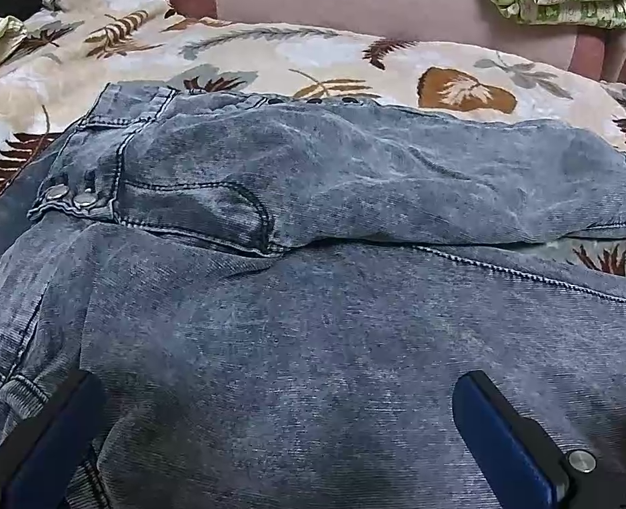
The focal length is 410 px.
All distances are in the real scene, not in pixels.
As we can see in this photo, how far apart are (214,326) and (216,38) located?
426 millimetres

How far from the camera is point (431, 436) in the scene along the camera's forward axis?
0.17 m

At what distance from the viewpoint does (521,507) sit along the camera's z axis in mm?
67

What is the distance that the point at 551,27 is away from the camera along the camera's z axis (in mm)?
530

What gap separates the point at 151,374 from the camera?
0.518 feet

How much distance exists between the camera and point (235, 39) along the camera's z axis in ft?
1.50

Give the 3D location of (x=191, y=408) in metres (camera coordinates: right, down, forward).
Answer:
(-0.050, 0.064, 0.157)

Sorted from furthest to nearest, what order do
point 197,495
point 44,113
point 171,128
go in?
1. point 44,113
2. point 171,128
3. point 197,495

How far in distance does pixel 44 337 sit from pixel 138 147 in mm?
131

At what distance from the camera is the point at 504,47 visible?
56.9cm

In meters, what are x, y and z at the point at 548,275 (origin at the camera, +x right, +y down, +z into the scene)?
(0.159, 0.014, 0.243)

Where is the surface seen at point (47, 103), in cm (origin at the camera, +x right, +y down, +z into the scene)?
(-25.0, -14.7, 31.2)

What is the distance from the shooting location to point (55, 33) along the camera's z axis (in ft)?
1.51

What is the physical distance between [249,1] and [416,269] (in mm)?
538

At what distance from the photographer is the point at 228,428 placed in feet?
0.51

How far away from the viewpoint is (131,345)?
6.30 inches

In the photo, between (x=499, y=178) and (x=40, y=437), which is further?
(x=499, y=178)

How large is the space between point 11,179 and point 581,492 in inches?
14.32

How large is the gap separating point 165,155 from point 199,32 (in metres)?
0.35

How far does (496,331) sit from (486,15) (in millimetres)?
568

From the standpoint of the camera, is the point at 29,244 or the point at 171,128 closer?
the point at 29,244

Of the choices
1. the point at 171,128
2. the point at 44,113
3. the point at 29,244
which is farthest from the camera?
the point at 44,113

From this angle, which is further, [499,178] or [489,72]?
[489,72]
